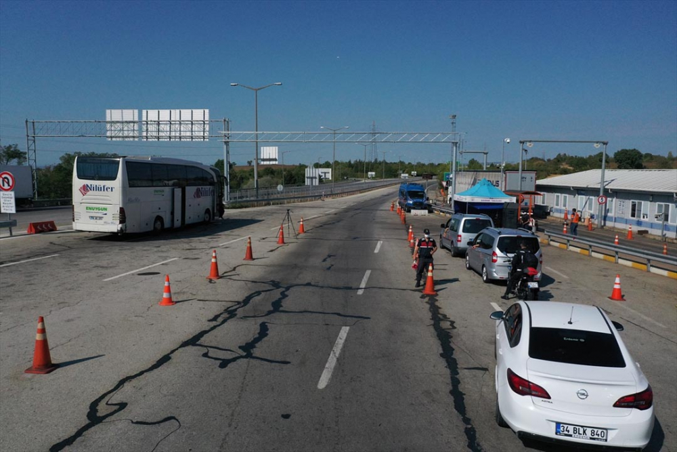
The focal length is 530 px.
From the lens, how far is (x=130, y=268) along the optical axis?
1738cm

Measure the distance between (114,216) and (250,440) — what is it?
768 inches

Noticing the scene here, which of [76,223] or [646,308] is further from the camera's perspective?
[76,223]

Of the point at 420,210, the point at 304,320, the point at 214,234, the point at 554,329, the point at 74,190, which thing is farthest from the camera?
the point at 420,210

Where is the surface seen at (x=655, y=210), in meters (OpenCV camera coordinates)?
(23.49, -1.15, 39.22)

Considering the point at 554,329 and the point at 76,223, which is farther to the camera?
the point at 76,223

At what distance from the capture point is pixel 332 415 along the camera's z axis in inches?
257

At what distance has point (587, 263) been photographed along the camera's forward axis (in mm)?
21047

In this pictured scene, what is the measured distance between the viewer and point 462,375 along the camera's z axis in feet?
26.6

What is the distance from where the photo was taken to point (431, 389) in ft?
24.6

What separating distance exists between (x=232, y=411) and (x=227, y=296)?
6.94 meters

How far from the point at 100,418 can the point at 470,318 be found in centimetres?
782

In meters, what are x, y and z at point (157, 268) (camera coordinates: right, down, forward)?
(-5.98, 1.39, 17.48)

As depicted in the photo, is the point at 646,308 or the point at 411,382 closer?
the point at 411,382

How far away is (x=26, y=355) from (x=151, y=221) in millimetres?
17703

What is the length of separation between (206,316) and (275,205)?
48256 mm

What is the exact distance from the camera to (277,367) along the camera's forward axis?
8219mm

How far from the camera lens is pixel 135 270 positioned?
16875mm

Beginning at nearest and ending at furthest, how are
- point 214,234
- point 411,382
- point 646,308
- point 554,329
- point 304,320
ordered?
point 554,329
point 411,382
point 304,320
point 646,308
point 214,234

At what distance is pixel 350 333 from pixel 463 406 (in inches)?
141

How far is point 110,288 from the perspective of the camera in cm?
1412

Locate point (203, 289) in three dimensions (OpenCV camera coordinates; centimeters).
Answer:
(-363, 169, 1423)

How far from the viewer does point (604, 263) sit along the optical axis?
2112cm
